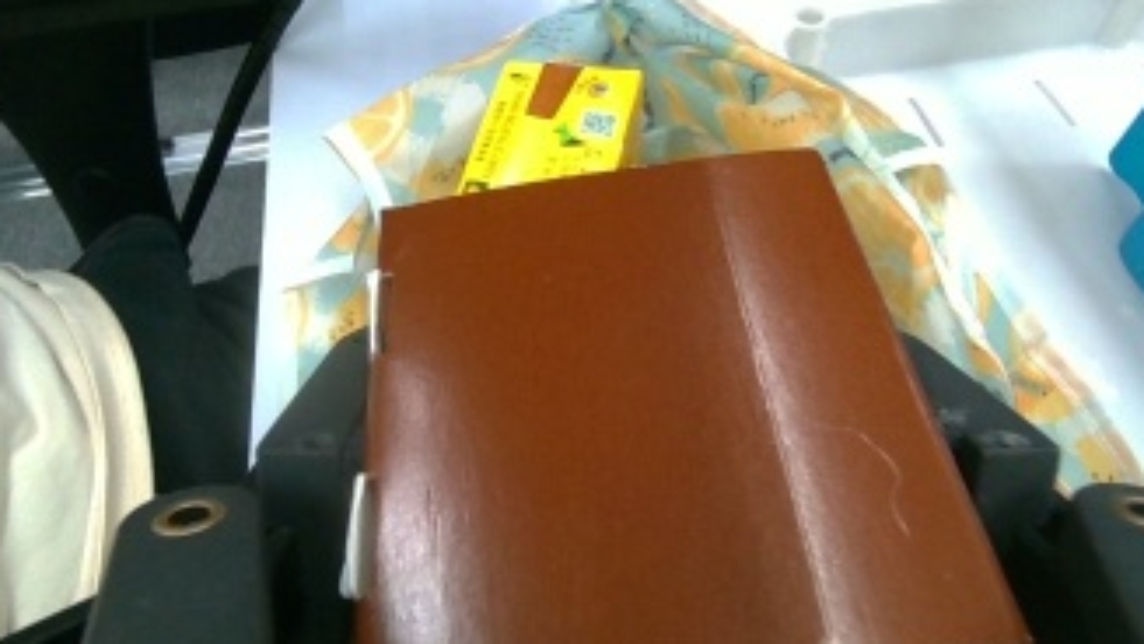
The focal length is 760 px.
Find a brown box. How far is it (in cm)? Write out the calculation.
Location: (662, 456)
Opposite edges: (368, 477), (931, 412)
Size in pixels = sqrt((931 - 368)^2 + (477 - 412)^2) = 567 px
Physical size ≈ 5.8 cm
Depth = focal length * physical size / size in pixels = 760 * 5.8 / 567 = 7.8 cm
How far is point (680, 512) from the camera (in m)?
0.073
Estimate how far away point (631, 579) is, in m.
0.069
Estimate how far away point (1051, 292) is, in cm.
29.4
